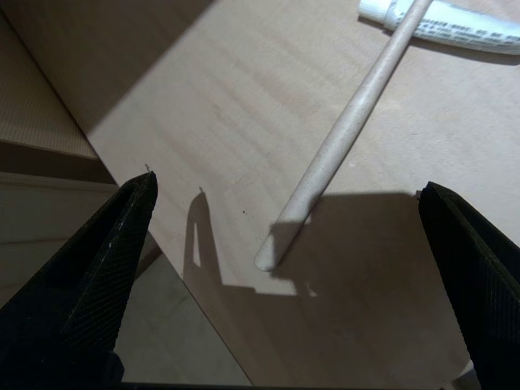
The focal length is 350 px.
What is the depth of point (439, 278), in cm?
13.4
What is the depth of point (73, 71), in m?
0.183
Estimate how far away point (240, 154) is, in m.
0.157
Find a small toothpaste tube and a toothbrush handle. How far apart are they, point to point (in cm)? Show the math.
Small toothpaste tube: pixel (465, 27), depth: about 12.2 cm
Toothbrush handle: pixel (341, 135), depth: about 13.6 cm
Gap across the image: about 5.4 cm
Depth gap = 13.6 - 12.2 = 1.4 cm
Distance = sqrt(gap across the image^2 + depth gap^2) = sqrt(5.4^2 + 1.4^2) = 5.6 cm
